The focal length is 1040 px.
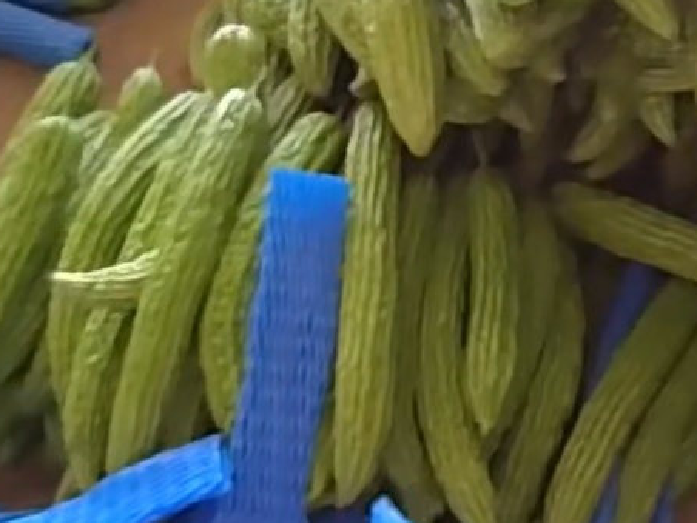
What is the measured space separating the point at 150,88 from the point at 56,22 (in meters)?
0.274

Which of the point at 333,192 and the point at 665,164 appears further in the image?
the point at 665,164

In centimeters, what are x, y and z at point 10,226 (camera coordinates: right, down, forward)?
(-25.1, -2.7, 80.5)

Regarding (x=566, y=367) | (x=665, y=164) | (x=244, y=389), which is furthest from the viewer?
(x=665, y=164)

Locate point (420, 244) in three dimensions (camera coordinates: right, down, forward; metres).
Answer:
(0.052, -0.012, 0.742)

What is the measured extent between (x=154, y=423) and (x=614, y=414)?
0.316 metres

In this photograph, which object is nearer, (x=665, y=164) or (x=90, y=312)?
(x=90, y=312)

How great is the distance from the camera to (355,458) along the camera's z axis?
2.196ft

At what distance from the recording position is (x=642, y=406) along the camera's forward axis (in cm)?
73.6

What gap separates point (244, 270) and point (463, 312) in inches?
6.15

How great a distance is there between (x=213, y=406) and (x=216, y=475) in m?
0.057

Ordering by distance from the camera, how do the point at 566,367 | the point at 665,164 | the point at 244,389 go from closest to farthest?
the point at 244,389 < the point at 566,367 < the point at 665,164

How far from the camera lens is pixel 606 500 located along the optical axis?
0.726 metres

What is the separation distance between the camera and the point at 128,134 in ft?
2.709

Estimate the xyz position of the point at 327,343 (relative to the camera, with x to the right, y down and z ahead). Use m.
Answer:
(-0.013, 0.054, 0.691)

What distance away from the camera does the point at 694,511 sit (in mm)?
761

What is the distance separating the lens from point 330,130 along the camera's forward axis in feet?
2.517

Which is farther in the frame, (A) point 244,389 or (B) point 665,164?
(B) point 665,164

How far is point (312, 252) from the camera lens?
70.2cm

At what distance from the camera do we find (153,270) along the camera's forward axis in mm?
719

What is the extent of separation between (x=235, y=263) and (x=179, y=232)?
42 millimetres

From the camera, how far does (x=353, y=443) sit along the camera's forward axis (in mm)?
666

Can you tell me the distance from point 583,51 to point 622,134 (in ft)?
0.239
